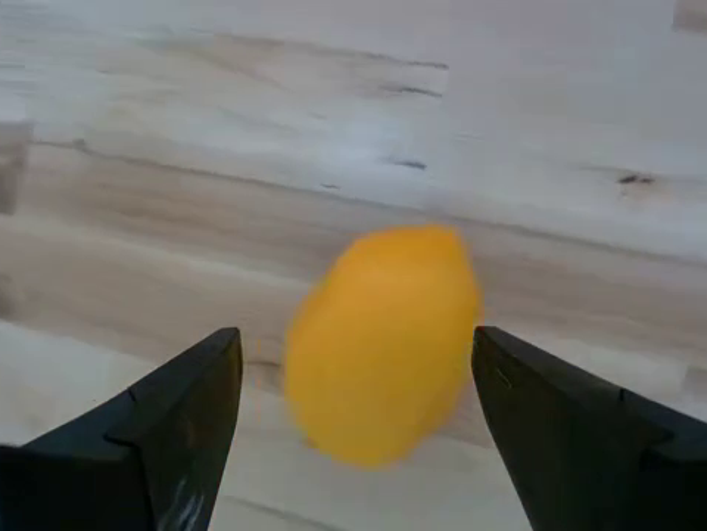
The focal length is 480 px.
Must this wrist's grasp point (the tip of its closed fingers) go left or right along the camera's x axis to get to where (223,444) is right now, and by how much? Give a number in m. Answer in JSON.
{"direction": "left", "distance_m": 0.027}

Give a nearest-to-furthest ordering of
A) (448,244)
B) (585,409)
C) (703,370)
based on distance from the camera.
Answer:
(585,409) < (448,244) < (703,370)

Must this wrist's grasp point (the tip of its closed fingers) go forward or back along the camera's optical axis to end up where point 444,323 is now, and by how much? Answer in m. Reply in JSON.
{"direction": "forward", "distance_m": 0.022}

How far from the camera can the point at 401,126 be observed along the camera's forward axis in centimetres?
17.7

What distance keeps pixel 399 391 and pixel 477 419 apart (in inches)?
2.40

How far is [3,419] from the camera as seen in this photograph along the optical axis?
189 mm

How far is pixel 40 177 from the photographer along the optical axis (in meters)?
0.187

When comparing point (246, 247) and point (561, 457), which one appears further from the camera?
point (246, 247)

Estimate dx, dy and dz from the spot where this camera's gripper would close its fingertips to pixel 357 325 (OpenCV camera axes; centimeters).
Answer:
(-0.1, -0.3, 2.1)

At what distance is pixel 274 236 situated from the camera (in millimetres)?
181

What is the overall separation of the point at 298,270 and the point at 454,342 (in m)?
0.071

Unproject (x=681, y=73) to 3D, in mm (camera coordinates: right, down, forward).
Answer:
(111, -65, 171)

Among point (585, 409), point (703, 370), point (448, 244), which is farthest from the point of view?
point (703, 370)

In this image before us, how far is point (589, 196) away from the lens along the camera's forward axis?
0.173m

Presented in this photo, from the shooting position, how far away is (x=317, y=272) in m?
0.180

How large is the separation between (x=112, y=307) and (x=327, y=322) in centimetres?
10.4

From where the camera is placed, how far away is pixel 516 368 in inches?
3.51

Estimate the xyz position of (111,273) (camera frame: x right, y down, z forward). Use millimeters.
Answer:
(-98, 3, 185)

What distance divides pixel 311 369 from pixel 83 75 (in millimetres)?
153

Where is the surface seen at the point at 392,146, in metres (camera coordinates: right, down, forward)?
(0.014, -0.044, 0.178)

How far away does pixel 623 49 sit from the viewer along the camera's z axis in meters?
0.172

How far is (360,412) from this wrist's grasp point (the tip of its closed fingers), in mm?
30

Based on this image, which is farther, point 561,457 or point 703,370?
point 703,370

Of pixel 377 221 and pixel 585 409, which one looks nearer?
pixel 585 409

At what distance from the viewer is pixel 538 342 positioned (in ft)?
0.573

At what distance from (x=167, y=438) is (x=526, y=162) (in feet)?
0.502

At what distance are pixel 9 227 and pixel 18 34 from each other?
0.081 m
